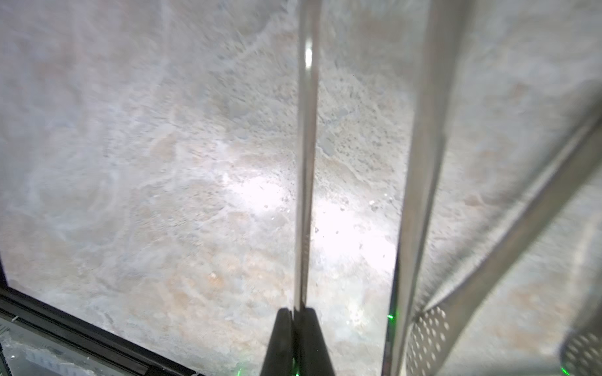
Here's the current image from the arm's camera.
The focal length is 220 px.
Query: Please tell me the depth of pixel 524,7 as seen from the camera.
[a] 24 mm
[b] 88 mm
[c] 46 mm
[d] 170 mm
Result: [b] 88 mm
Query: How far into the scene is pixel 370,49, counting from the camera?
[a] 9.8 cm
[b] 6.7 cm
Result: [a] 9.8 cm
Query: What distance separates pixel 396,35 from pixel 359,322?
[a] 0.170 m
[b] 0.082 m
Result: [a] 0.170 m
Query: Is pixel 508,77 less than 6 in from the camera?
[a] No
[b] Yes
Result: [b] Yes
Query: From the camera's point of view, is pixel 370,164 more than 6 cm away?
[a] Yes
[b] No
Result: [a] Yes
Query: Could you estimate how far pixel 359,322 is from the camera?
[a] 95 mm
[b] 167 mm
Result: [b] 167 mm
